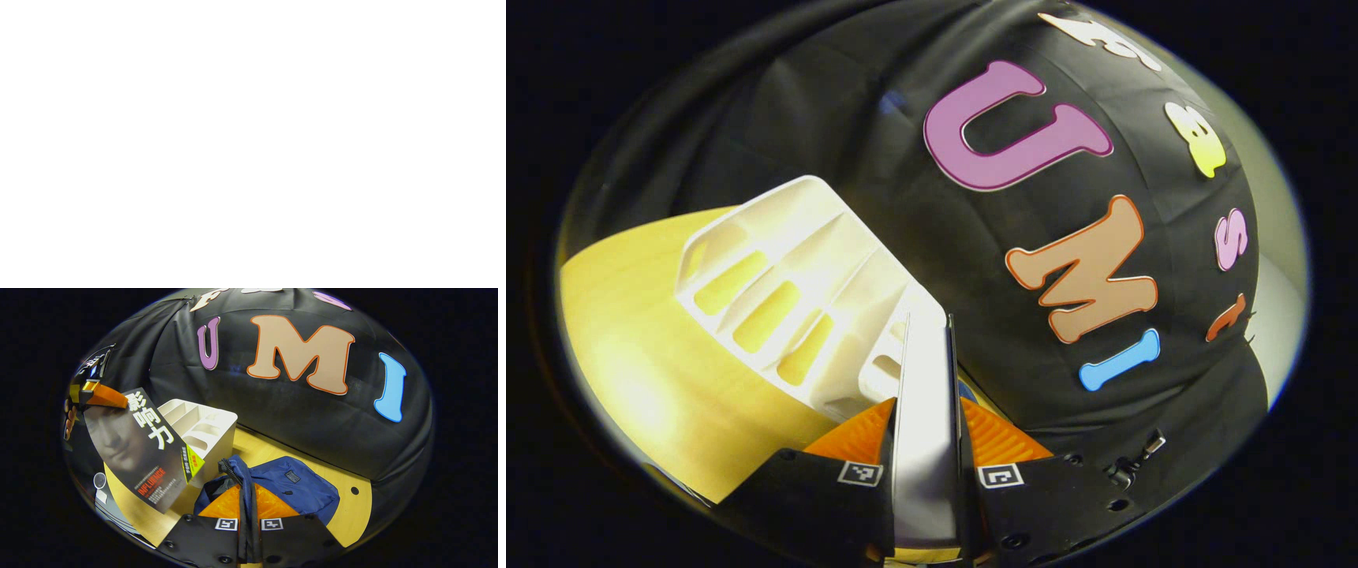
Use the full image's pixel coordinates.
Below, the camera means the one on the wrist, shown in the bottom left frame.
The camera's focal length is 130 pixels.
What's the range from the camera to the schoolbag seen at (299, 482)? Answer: 33.4 cm, roughly.
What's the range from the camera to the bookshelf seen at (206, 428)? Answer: 38.3 cm, roughly.
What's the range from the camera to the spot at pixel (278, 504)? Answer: 9.1 cm, roughly.
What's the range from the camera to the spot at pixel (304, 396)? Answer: 40.2 cm, roughly.
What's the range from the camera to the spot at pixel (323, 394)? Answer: 36.0 cm, roughly.
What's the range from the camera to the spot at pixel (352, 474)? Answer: 43.7 cm, roughly.
